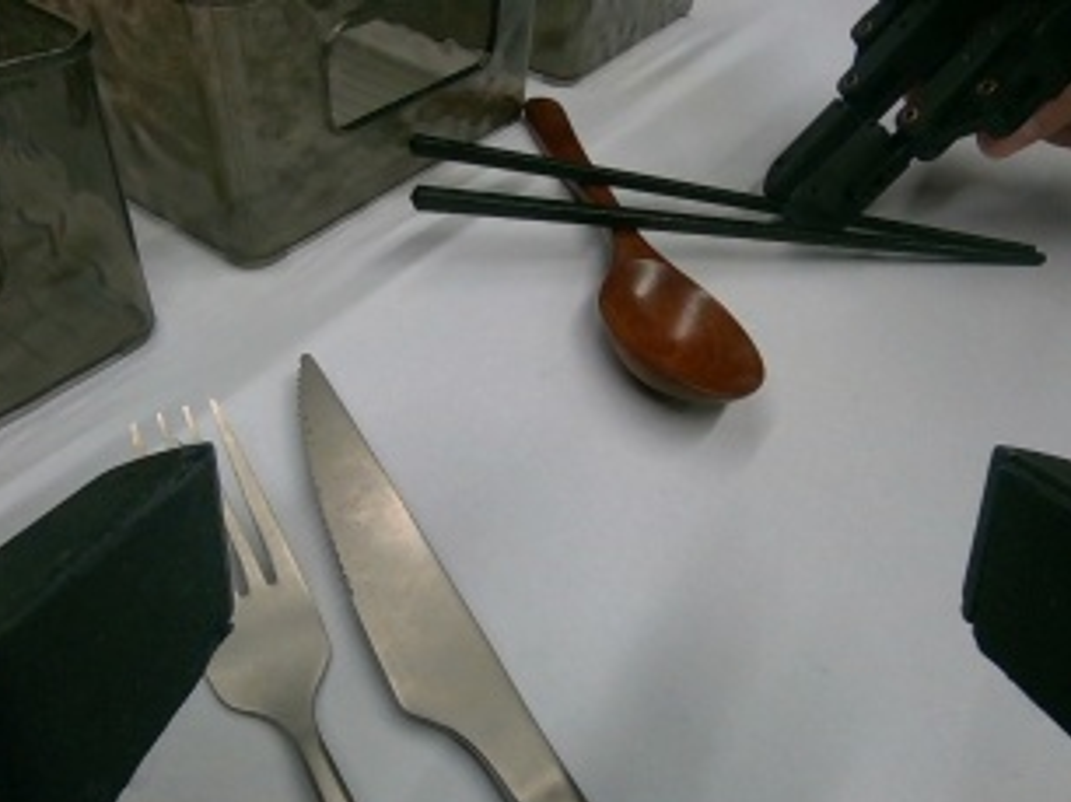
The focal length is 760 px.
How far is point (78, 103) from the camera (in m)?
0.158
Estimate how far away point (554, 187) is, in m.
0.281
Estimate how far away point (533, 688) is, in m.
0.153
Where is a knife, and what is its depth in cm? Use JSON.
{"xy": [449, 677], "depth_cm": 14.9}
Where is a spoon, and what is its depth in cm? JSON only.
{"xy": [684, 348], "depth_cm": 20.6}
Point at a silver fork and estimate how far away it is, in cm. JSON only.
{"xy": [267, 663], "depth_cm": 14.9}
